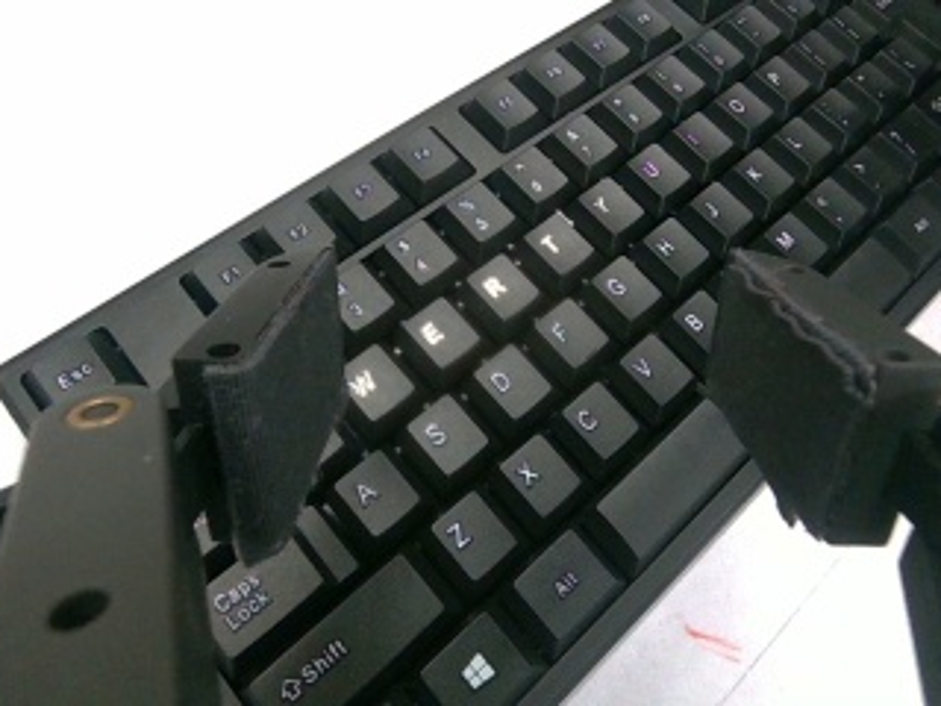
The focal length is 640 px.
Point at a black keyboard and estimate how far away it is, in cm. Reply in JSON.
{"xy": [830, 133], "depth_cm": 18.3}
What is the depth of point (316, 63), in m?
0.199
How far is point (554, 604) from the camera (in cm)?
12.7
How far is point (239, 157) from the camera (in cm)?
18.2
